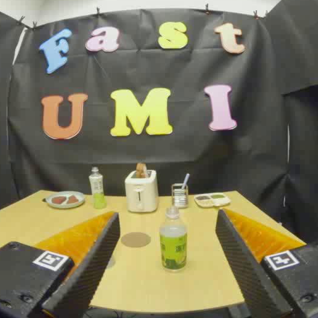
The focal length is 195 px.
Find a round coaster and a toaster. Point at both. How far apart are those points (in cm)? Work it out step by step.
Round coaster: at (135, 240), depth: about 52.6 cm
Toaster: at (141, 190), depth: about 76.0 cm
Gap in the image plane: about 12.3 cm
Depth gap = 76.0 - 52.6 = 23.4 cm
Total distance = sqrt(gap in the image plane^2 + depth gap^2) = sqrt(12.3^2 + 23.4^2) = 26.4 cm
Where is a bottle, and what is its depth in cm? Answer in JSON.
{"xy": [173, 240], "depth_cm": 35.0}
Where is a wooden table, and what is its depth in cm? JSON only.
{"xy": [20, 224], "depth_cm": 48.5}
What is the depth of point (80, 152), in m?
1.029
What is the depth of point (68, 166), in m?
1.015
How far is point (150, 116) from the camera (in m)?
1.074
